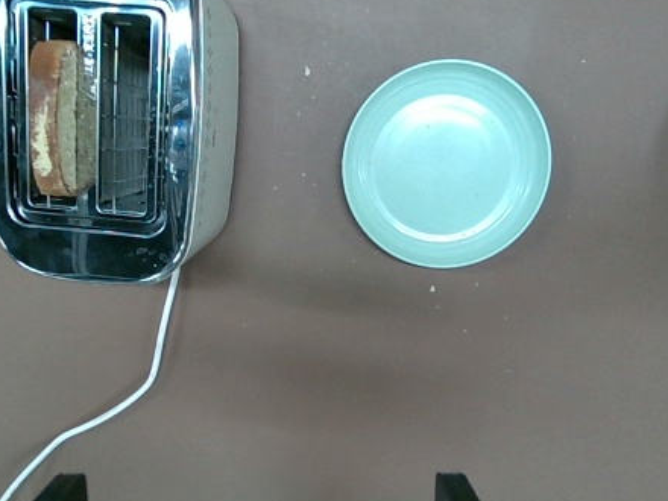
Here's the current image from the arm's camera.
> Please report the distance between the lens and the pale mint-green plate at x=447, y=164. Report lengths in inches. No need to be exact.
23
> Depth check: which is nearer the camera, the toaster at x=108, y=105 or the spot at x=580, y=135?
toaster at x=108, y=105
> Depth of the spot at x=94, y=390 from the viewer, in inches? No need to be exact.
25
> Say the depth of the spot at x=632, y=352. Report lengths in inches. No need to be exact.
25
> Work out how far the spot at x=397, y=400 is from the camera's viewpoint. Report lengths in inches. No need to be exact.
25
